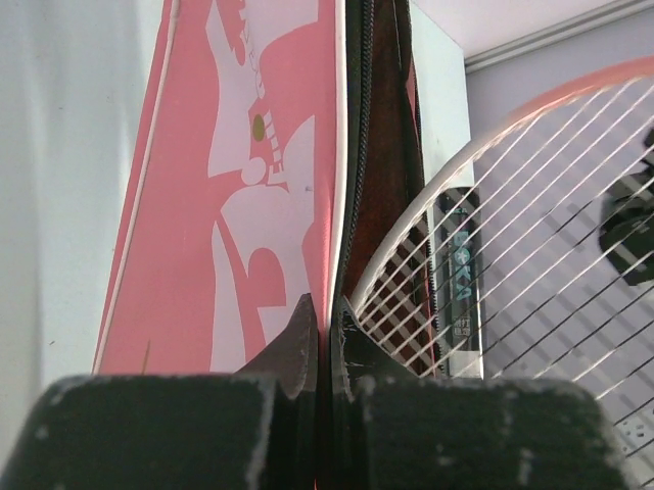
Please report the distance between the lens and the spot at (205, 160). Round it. About 21 centimeters from the camera.
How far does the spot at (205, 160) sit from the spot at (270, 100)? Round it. About 6 centimeters, straight-line.
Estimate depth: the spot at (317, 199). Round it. Somewhere near 13 centimeters.
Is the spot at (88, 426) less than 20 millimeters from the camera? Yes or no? No.
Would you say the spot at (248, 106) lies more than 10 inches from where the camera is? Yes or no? No.
